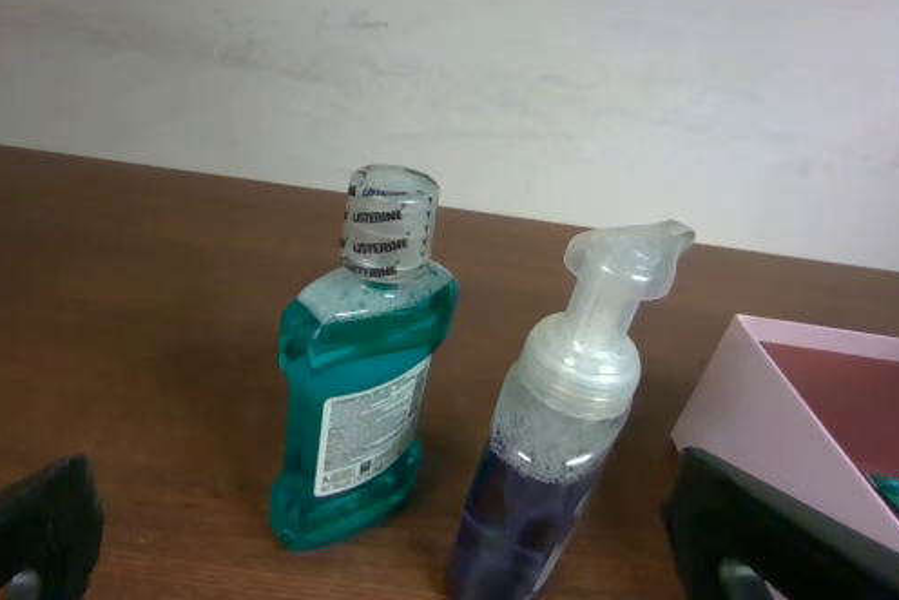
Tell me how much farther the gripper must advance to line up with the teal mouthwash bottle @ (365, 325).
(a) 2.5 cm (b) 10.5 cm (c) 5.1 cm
(b)
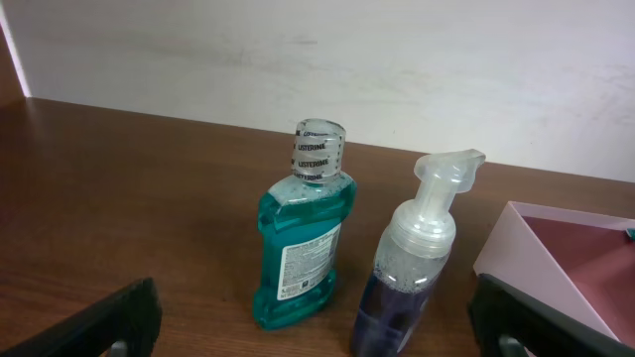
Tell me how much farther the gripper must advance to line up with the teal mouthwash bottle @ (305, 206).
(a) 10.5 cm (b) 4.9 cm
(a)
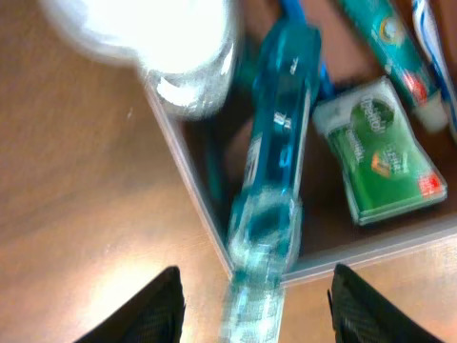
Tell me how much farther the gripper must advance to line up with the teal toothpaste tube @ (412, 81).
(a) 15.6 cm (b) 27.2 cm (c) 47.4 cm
(a)
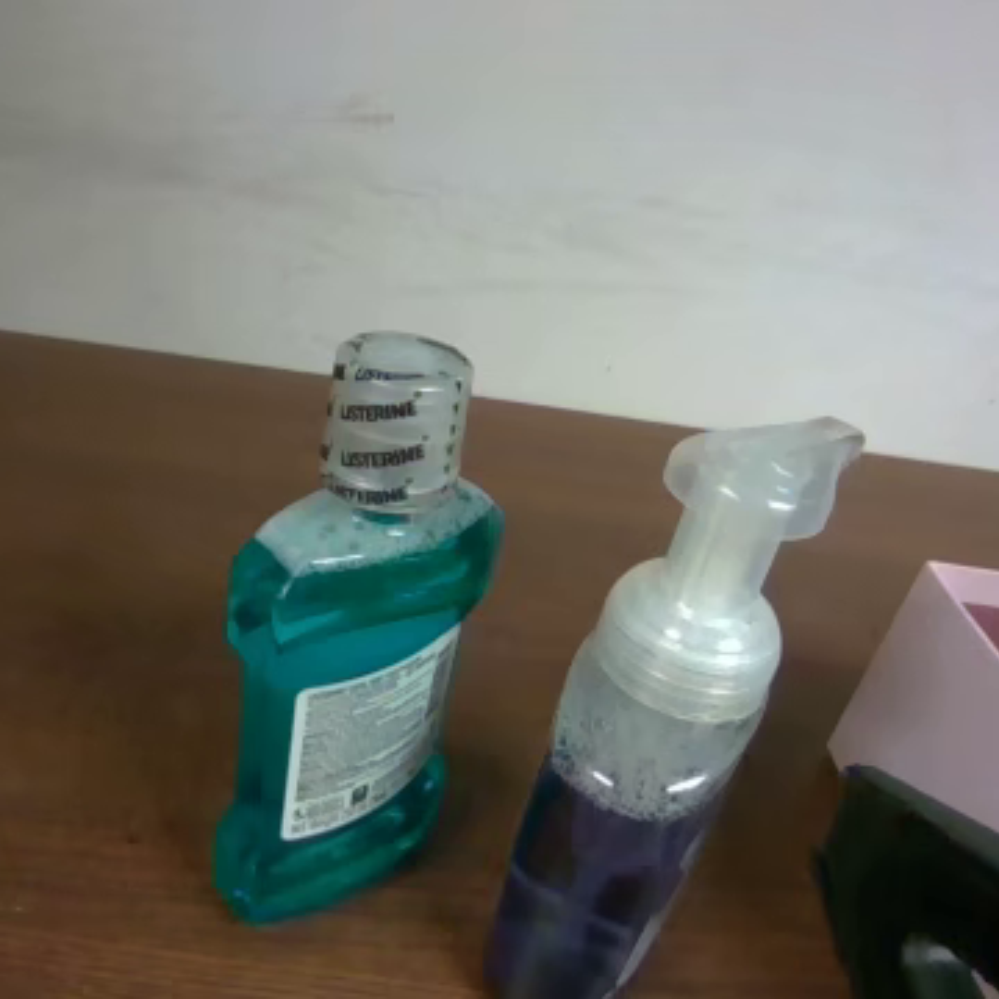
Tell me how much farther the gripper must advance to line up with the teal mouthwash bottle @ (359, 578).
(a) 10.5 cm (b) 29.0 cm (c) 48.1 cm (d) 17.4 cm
(a)
